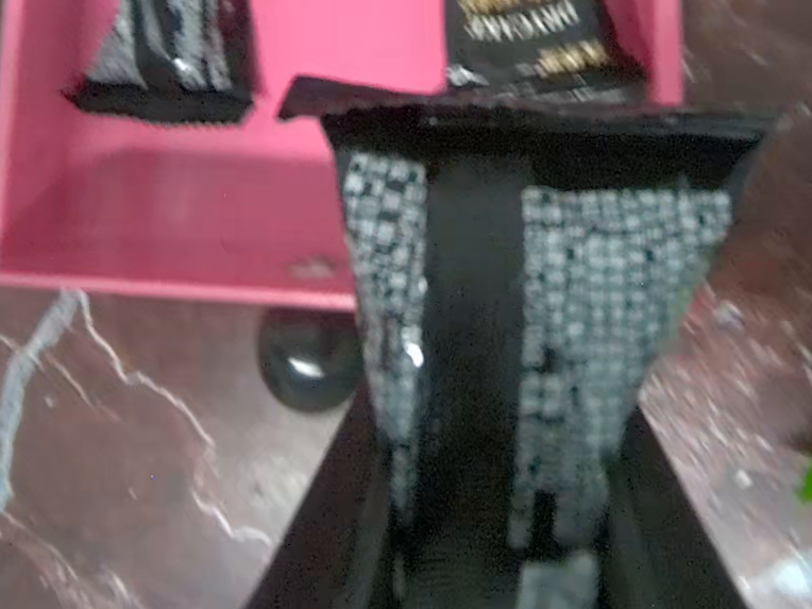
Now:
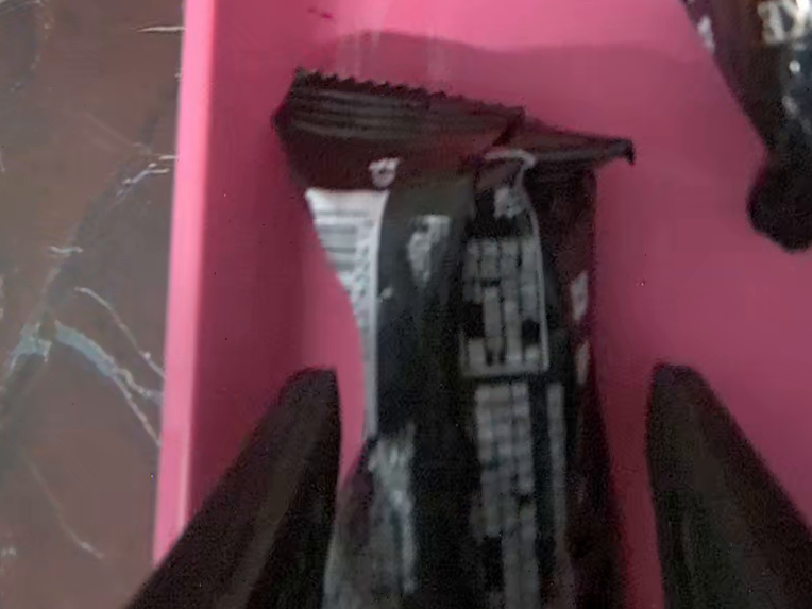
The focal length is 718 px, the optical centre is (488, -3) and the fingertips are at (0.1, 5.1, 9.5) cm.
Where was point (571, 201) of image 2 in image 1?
out of view
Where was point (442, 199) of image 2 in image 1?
out of view
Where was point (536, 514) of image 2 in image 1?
[201, 1]
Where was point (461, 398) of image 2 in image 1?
out of view
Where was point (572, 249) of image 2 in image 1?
out of view
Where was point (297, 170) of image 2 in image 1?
out of view
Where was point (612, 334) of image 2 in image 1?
out of view
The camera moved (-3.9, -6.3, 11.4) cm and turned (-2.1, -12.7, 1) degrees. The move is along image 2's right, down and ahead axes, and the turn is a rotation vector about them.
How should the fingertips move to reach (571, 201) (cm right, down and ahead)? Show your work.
Same point in image 1: out of view, so can't triangulate
Estimated depth: about 9.3 cm
Right of the camera = (x - centre x) * depth / focal length = (571 - 488) * 9.3 / 718 = 1.1 cm
Down from the camera = (y - centre y) * depth / focal length = (201 - (-3)) * 9.3 / 718 = 2.6 cm
From the fingertips = (right, down, depth) - fingertips = (1.1, 2.6, 9.3) - (0.1, 5.1, 9.5) = (1.0, -2.5, -0.2) cm
If I closed now, would that point be between the fingertips? no
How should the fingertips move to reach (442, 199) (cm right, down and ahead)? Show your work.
Same point in image 1: out of view, so can't triangulate
Estimated depth: about 8.3 cm
Right of the camera = (x - centre x) * depth / focal length = (442 - 488) * 8.3 / 718 = -0.5 cm
Down from the camera = (y - centre y) * depth / focal length = (199 - (-3)) * 8.3 / 718 = 2.3 cm
From the fingertips = (right, down, depth) - fingertips = (-0.5, 2.3, 8.3) - (0.1, 5.1, 9.5) = (-0.6, -2.8, -1.2) cm
If I closed now, would that point be between the fingertips? no
